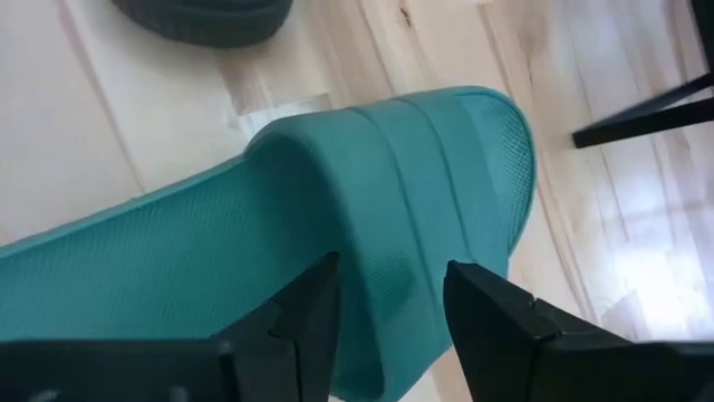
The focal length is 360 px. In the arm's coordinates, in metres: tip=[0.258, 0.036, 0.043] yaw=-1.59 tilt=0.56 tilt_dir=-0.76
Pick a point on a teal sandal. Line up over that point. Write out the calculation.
Teal sandal: pixel (368, 212)
Going straight down, the gripper lands at: (393, 263)
Offset right in the image ≈ -0.010 m
Offset up in the image ≈ 0.015 m
Image right, in the arm's axes = (cos(yaw), sin(yaw)) = (cos(-1.59), sin(-1.59)) = (-0.019, -1.000)
Image up, in the arm's axes = (-sin(yaw), cos(yaw)) = (1.000, -0.019)
Move = offset right * image right + offset up * image up = -0.010 * (-0.019, -1.000) + 0.015 * (1.000, -0.019) = (0.015, 0.010) m
Goal = tip + move = (0.258, 0.036) + (0.015, 0.010) = (0.273, 0.046) m
Length of the move = sqrt(0.015^2 + 0.010^2) = 0.018 m
Lined up before the move (within 0.02 m)? 0.018 < 0.02, so yes
